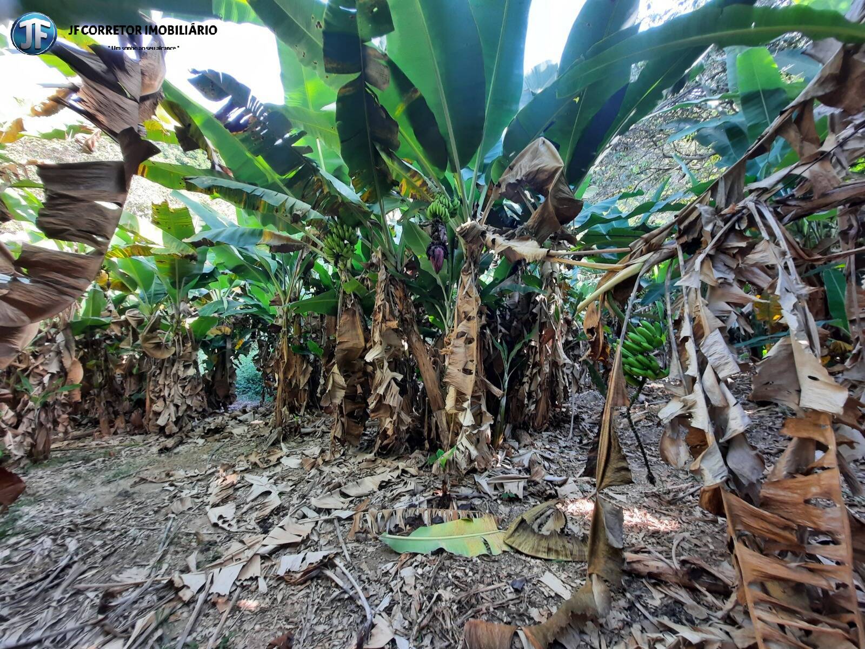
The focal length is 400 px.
The banana bunch at pixel (643, 352) and the dried brown banana leaf at pixel (544, 542) sit about 4.6 feet from each other.
The segment joining the banana tree trunk at pixel (348, 375) and the fallen banana leaf at pixel (402, 516) has a length of 4.9 feet.
The distance from the camera to the dried brown banana leaf at pixel (544, 542) is 7.3 feet.
In the depth comparison of the banana tree trunk at pixel (348, 375) and the yellowing banana leaf at pixel (452, 538), the closer one is the yellowing banana leaf.
